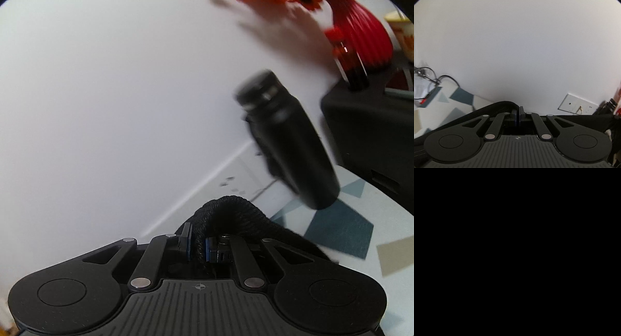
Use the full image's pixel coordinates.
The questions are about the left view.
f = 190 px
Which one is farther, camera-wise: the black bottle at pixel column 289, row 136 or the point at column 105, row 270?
black bottle at pixel column 289, row 136
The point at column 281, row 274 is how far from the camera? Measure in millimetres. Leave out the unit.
62
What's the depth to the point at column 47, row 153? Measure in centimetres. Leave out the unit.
30.1
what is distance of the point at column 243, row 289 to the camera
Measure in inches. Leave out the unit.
2.2
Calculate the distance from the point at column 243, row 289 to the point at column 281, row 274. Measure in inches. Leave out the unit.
0.7
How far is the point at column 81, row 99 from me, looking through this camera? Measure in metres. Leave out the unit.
0.273
